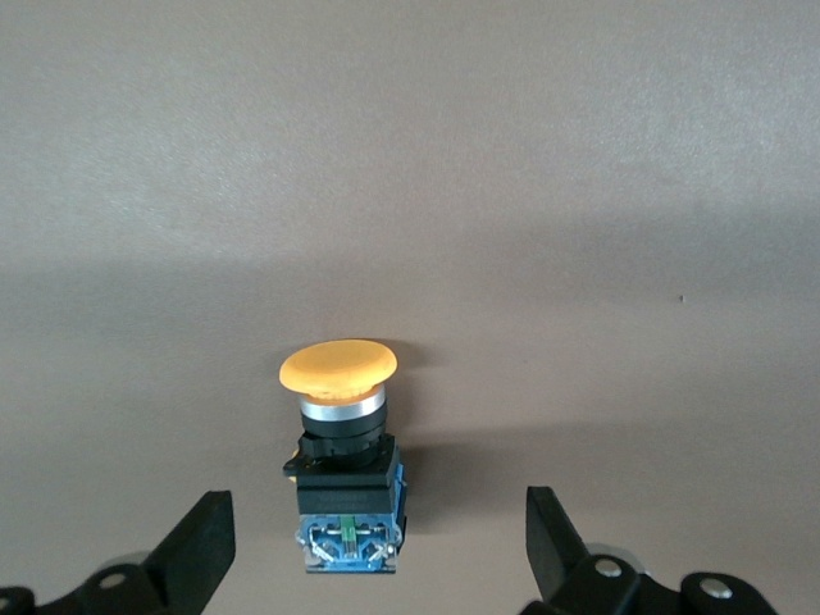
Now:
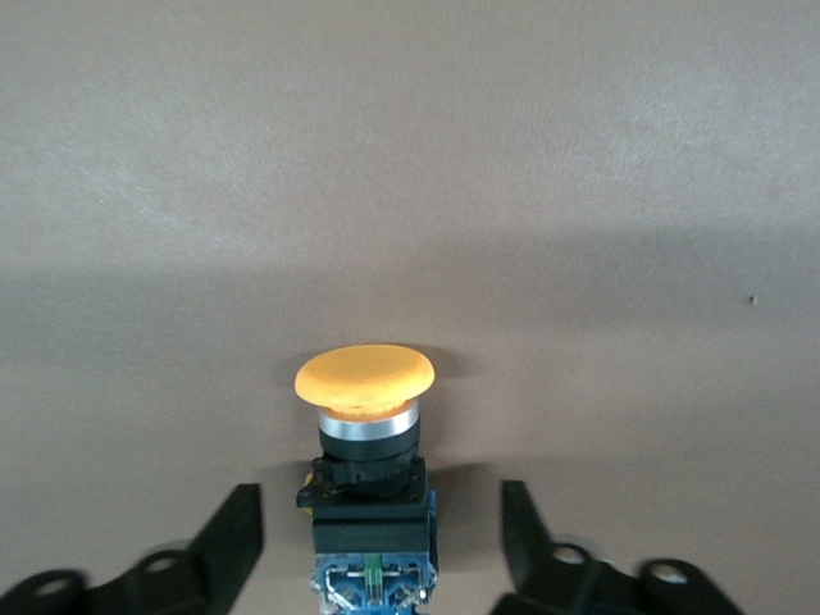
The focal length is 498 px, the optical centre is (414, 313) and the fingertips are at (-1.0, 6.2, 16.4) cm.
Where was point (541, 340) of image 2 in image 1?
[496, 334]
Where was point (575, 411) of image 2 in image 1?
[529, 397]
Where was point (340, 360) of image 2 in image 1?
[317, 354]
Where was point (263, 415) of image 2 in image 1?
[257, 399]
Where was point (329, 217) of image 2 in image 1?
[312, 229]
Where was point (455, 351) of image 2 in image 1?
[422, 345]
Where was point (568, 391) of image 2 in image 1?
[521, 379]
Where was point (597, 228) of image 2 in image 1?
[544, 236]
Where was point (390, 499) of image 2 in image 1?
[360, 469]
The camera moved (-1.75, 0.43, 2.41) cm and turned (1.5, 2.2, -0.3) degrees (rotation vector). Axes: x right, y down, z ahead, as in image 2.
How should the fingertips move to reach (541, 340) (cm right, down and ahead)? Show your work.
In image 1: (496, 334)
Lens distortion: small
With the camera's turn undone = (496, 334) rotated by (-1.5, -2.2, 0.3) degrees = (476, 347)
Shift in x = 476 - 541 = -65 px
Pixels from centre = 476 - 414 = 62 px
Depth = (focal length * move right - pixels from centre * move ahead) / shift = (498 * (-1.75) - 62 * 2.41) / (-65) = (-871.5 - 149.42) / (-65) = -1020.92 / (-65) = 15.7 cm
Right of the camera = (x - centre x) * depth / focal length = (541 - 414) * 15.7 / 498 = 4.0 cm
Down from the camera = (y - centre y) * depth / focal length = (340 - 313) * 15.7 / 498 = 0.9 cm
From the fingertips = (right, down, depth) - fingertips = (4.0, 0.9, 15.7) - (-1.0, 6.2, 16.4) = (5.0, -5.3, -0.7) cm
Between the fingers? no
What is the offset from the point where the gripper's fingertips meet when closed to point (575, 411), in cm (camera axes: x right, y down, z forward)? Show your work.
In image 1: (529, 397)
Lens distortion: small
With the camera's turn undone = (529, 397) rotated by (-1.5, -2.2, 0.3) degrees = (509, 410)
Shift in x = 509 - 575 = -66 px
Pixels from centre = 509 - 414 = 95 px
Depth = (focal length * move right - pixels from centre * move ahead) / shift = (498 * (-1.75) - 95 * 2.41) / (-66) = (-871.5 - 228.95) / (-66) = -1100.45 / (-66) = 16.7 cm
Right of the camera = (x - centre x) * depth / focal length = (575 - 414) * 16.7 / 498 = 5.4 cm
Down from the camera = (y - centre y) * depth / focal length = (411 - 313) * 16.7 / 498 = 3.3 cm
From the fingertips = (right, down, depth) - fingertips = (5.4, 3.3, 16.7) - (-1.0, 6.2, 16.4) = (6.4, -2.9, 0.3) cm
Between the fingers? no
